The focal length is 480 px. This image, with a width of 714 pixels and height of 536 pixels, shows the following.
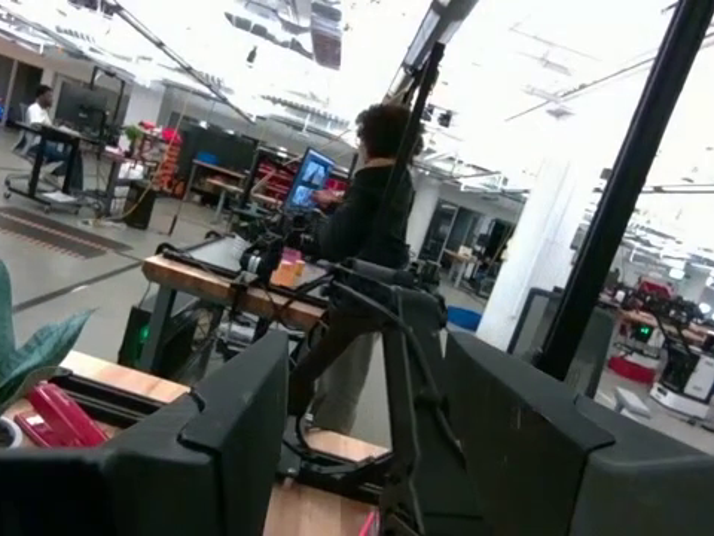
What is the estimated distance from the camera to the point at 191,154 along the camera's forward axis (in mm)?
5202

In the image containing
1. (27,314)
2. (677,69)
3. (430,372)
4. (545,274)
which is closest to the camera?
(430,372)

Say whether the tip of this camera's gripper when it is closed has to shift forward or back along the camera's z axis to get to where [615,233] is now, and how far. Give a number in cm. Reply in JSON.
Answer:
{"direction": "forward", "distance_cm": 55.1}

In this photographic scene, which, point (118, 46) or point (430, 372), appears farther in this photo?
point (118, 46)

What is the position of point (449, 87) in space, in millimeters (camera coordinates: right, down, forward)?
(920, -1802, 4863)

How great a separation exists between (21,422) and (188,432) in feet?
2.353

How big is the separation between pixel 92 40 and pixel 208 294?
4.623 metres

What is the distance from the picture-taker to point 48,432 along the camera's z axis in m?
0.591

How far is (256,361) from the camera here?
85mm

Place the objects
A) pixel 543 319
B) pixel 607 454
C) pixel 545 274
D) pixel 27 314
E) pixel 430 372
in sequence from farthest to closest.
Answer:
pixel 545 274 → pixel 27 314 → pixel 543 319 → pixel 430 372 → pixel 607 454

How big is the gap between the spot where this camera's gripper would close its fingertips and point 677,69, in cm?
72.0

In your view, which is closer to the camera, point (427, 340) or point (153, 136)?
point (427, 340)

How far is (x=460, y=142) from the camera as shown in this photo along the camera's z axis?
508.2 cm

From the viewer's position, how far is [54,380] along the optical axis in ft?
2.374

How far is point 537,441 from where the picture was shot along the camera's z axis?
6.9 cm

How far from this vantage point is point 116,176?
16.932 feet

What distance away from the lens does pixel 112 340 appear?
109.88 inches

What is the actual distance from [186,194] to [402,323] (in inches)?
205.05

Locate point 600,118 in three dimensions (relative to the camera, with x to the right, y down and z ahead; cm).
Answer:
(210.5, -129.8, 428.2)

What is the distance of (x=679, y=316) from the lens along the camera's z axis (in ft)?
16.201

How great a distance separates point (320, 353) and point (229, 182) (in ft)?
16.168

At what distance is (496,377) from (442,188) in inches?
208.50

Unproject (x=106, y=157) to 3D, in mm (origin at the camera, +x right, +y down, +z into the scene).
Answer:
(-2761, -1220, 5147)

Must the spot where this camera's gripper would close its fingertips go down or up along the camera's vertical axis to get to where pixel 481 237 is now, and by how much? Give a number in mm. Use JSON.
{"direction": "up", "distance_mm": 350}

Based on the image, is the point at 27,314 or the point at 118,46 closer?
the point at 27,314

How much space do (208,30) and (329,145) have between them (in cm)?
172.2

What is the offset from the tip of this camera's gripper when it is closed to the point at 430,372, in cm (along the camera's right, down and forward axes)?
(6.3, 7.6, 33.6)
